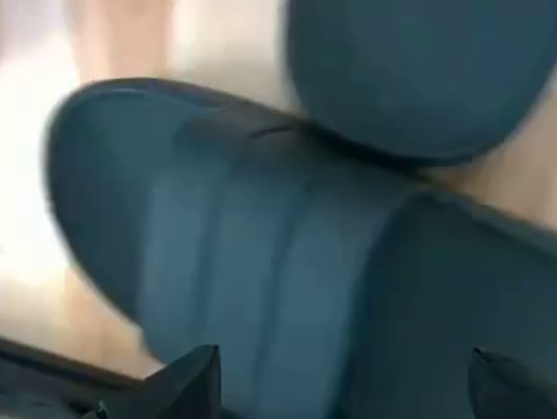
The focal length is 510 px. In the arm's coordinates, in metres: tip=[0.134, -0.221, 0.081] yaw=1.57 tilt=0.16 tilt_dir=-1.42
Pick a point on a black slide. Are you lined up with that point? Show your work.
Black slide: pixel (280, 251)
Going straight down, the gripper lands at: (358, 295)
Offset right in the image ≈ -0.022 m
Offset up in the image ≈ 0.010 m
Image right, in the arm's axes = (cos(yaw), sin(yaw)) = (cos(1.57), sin(1.57)) = (0.001, 1.000)
Image up, in the arm's axes = (-sin(yaw), cos(yaw)) = (-1.000, 0.001)
Move = offset right × image right + offset up × image up = -0.022 × (0.001, 1.000) + 0.010 × (-1.000, 0.001) = (-0.010, -0.022) m
Goal = tip + move = (0.134, -0.221) + (-0.010, -0.022) = (0.124, -0.243) m
Length of the move = √((-0.010)² + (-0.022)²) = 0.024 m
Lined up (within 0.02 m)? 0.024 ≥ 0.02, so no
